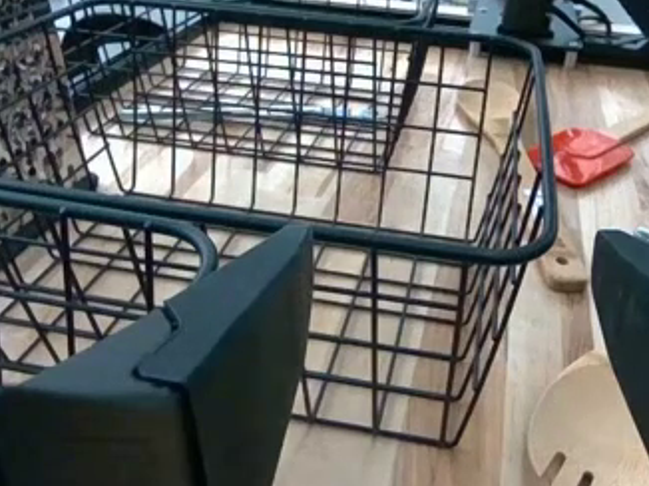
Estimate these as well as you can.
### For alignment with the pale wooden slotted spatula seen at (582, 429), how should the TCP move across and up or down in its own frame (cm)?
Go 7.5 centimeters to the right and 16.5 centimeters down.

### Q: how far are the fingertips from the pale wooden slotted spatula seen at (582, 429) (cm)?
22.9 centimeters in a straight line.

